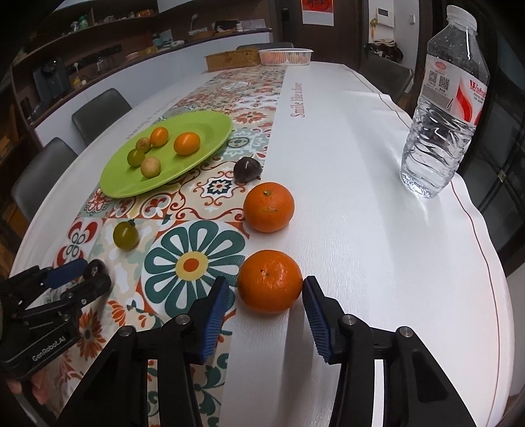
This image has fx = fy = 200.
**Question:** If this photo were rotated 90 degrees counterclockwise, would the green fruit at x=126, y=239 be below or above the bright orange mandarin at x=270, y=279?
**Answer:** below

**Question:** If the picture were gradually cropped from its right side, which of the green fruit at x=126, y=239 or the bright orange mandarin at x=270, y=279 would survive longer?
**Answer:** the green fruit

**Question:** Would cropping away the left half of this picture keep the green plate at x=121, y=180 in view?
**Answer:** no

